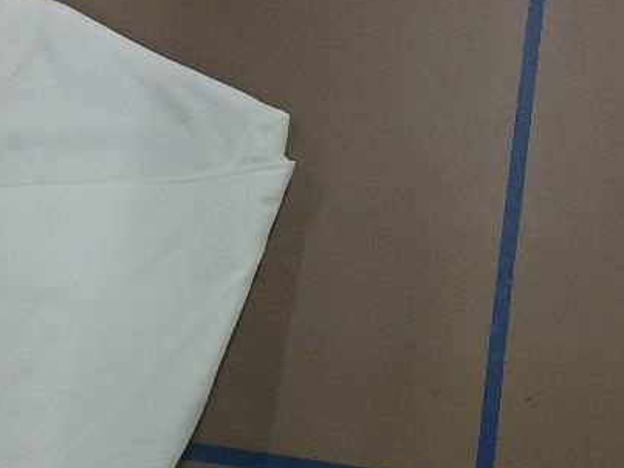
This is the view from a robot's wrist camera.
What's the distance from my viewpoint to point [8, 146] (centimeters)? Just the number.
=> 46.9
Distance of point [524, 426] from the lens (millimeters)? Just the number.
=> 401
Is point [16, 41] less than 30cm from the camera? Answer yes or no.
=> no
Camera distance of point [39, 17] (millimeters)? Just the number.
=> 491
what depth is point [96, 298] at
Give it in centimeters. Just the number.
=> 43.4
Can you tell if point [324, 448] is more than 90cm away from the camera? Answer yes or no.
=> no
